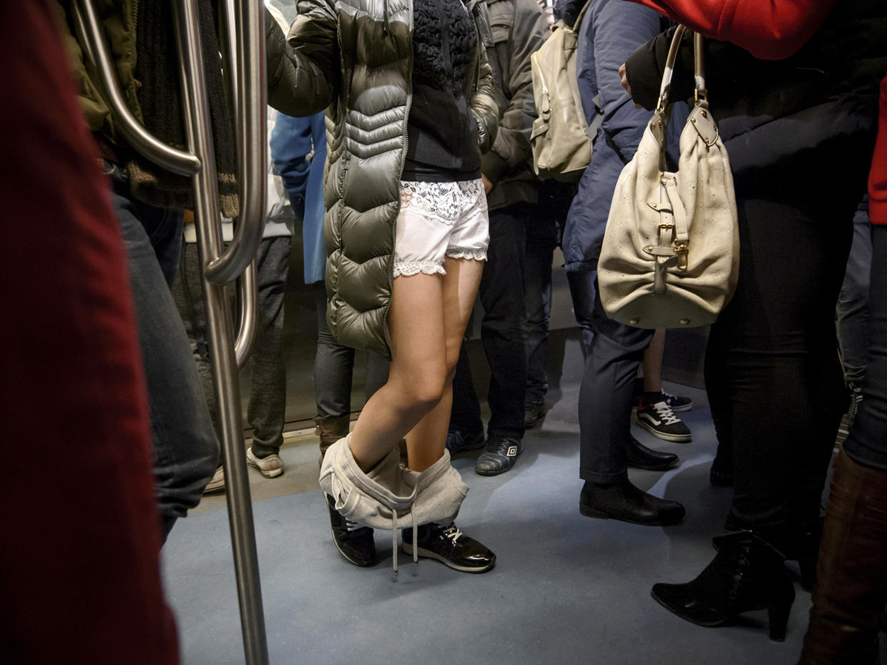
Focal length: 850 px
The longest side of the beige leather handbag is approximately 0.5 metres.
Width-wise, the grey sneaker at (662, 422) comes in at 0.1 metres.
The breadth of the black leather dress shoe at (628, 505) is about 0.1 metres.
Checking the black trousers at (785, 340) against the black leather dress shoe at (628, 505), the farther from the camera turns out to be the black leather dress shoe.
